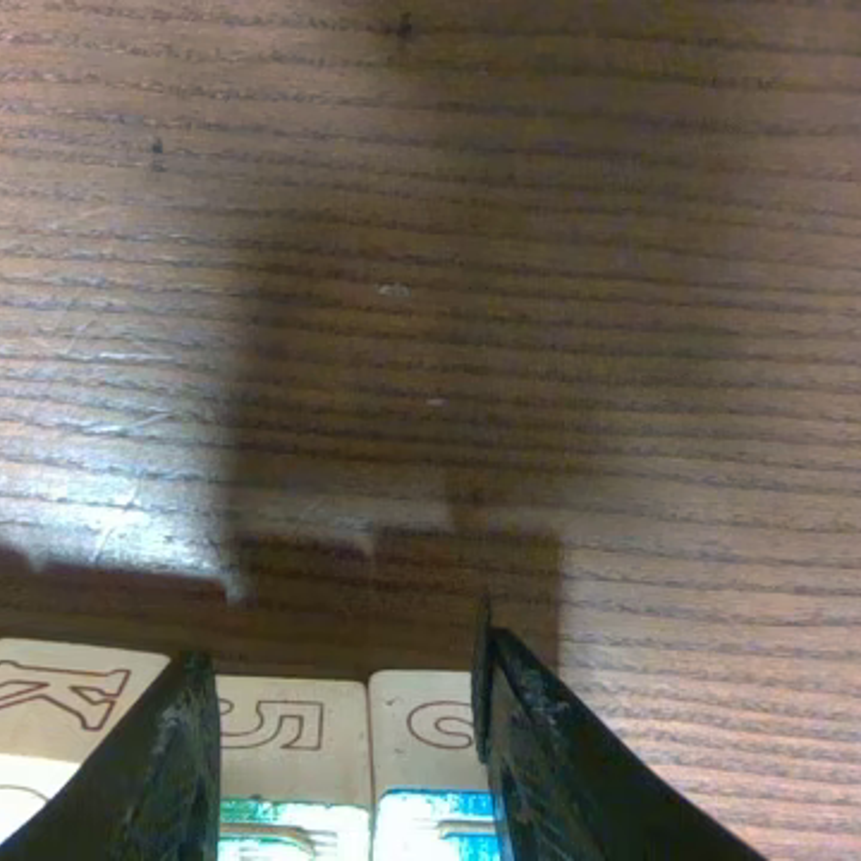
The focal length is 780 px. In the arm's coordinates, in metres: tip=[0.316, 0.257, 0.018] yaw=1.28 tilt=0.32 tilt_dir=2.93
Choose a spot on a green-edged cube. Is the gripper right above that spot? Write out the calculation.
Green-edged cube: at (295, 754)
Going straight down, the gripper lands at: (332, 630)
Offset right in the picture ≈ -0.003 m
Offset up in the picture ≈ -0.009 m
Picture right, in the arm's axes = (cos(yaw), sin(yaw)) = (cos(1.28), sin(1.28)) = (0.287, 0.958)
Picture up, in the arm's axes = (-sin(yaw), cos(yaw)) = (-0.958, 0.287)
Move = offset right · picture right + offset up · picture up = -0.003 · (0.287, 0.958) + (-0.009) · (-0.958, 0.287) = (0.008, -0.005) m
Target = tip + move = (0.316, 0.257) + (0.008, -0.005) = (0.324, 0.252) m
Length of the move = √(0.008² + (-0.005)²) = 0.009 m
Lined up (within 0.02 m)? 0.009 < 0.02, so yes
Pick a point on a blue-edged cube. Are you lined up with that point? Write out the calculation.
Blue-edged cube: at (424, 747)
Going straight down, the gripper lands at: (332, 630)
Offset right in the picture ≈ 0.013 m
Offset up in the picture ≈ -0.009 m
Picture right, in the arm's axes = (cos(yaw), sin(yaw)) = (cos(1.28), sin(1.28)) = (0.287, 0.958)
Picture up, in the arm's axes = (-sin(yaw), cos(yaw)) = (-0.958, 0.287)
Move = offset right · picture right + offset up · picture up = 0.013 · (0.287, 0.958) + (-0.009) · (-0.958, 0.287) = (0.012, 0.010) m
Target = tip + move = (0.316, 0.257) + (0.012, 0.010) = (0.328, 0.267) m
Length of the move = √(0.012² + 0.010²) = 0.016 m
Lined up (within 0.02 m)? 0.016 < 0.02, so yes
